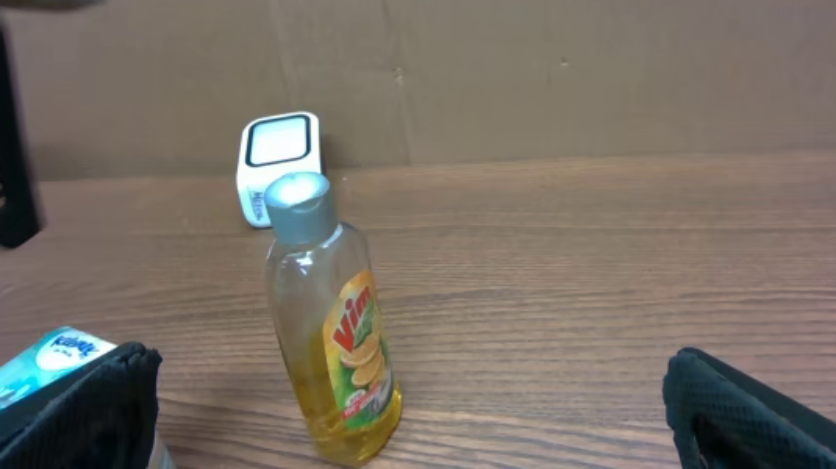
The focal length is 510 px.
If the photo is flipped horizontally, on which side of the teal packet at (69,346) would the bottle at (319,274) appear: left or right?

left

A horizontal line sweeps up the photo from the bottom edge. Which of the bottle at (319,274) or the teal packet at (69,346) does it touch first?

the teal packet

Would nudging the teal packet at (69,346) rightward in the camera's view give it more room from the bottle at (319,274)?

no

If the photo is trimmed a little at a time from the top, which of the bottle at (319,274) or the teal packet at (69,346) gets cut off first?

the bottle

